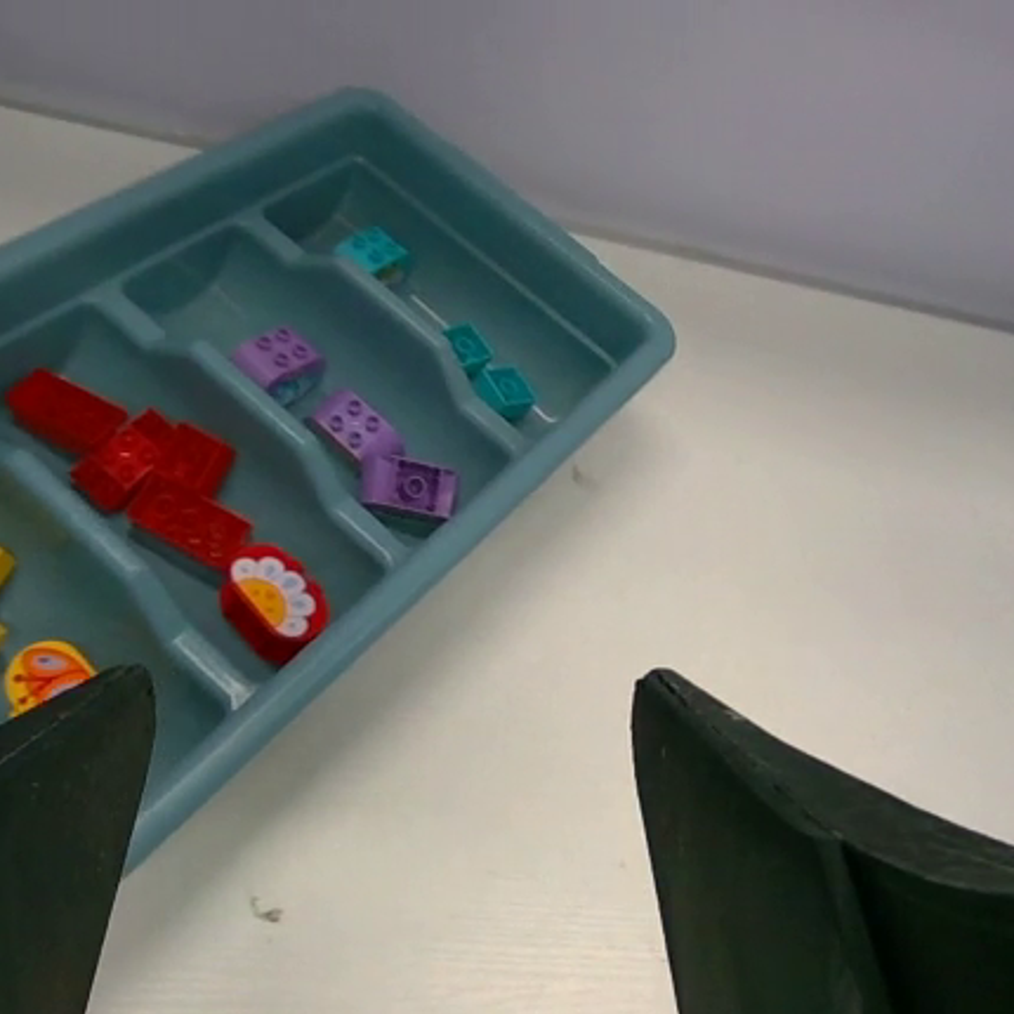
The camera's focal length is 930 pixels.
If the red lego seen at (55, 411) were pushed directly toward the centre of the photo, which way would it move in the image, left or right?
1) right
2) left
1

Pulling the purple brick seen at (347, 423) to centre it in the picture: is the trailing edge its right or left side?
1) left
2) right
1

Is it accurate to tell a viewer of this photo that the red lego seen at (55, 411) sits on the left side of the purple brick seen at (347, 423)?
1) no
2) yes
2

